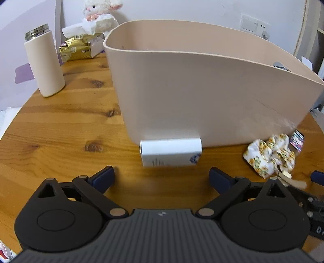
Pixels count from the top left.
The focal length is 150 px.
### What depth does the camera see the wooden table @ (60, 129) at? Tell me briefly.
Somewhere near 192 mm.

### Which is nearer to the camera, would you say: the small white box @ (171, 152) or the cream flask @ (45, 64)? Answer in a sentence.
The closer one is the small white box.

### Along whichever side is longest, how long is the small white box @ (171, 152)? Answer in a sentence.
I'd say 59 mm.

